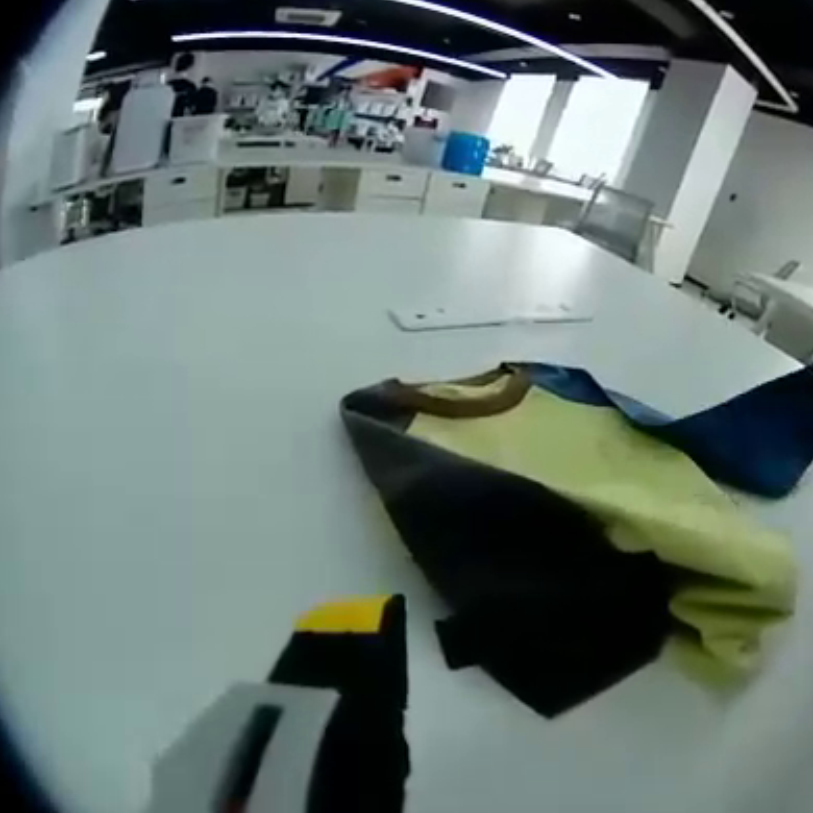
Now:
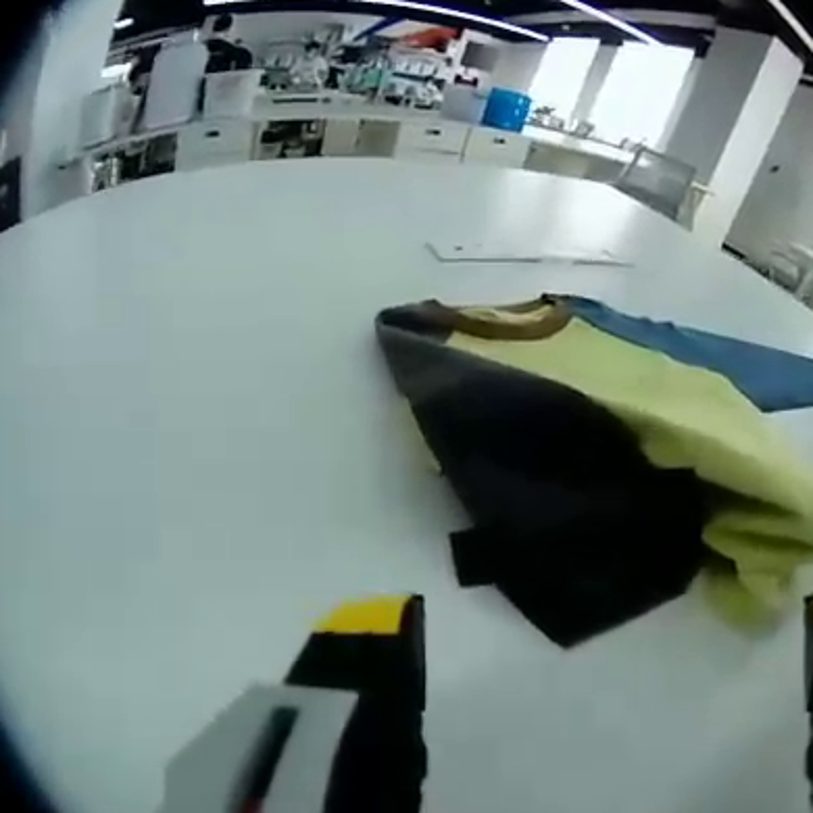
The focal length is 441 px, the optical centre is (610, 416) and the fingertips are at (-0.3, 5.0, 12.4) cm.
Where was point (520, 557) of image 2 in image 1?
[498, 634]
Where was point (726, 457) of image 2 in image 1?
[683, 539]
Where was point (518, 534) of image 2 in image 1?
[494, 618]
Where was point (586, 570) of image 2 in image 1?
[562, 645]
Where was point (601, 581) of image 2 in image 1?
[576, 654]
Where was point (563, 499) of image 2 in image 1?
[534, 583]
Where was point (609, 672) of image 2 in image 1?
[593, 738]
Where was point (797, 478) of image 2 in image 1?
[751, 552]
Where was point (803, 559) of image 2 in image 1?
[765, 622]
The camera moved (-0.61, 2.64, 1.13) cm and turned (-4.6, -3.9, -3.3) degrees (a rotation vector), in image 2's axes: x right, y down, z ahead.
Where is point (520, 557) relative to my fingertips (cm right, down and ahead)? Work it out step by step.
In image 1: (498, 634)
Lens distortion: too large to triangulate
Estimated depth ≈ 19.0 cm
Right of the camera ≈ -4.1 cm
Down from the camera ≈ 6.4 cm
Offset = (right, down, depth) - fingertips = (-4.1, 6.4, 19.0) - (-0.3, 5.0, 12.4) = (-3.8, 1.4, 6.6) cm
Between the fingers? no
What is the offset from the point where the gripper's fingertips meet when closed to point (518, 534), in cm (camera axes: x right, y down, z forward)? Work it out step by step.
In image 1: (494, 618)
Lens distortion: too large to triangulate
Estimated depth ≈ 19.0 cm
Right of the camera ≈ -4.2 cm
Down from the camera ≈ 5.3 cm
Offset = (right, down, depth) - fingertips = (-4.2, 5.3, 19.0) - (-0.3, 5.0, 12.4) = (-3.9, 0.3, 6.6) cm
Between the fingers? no
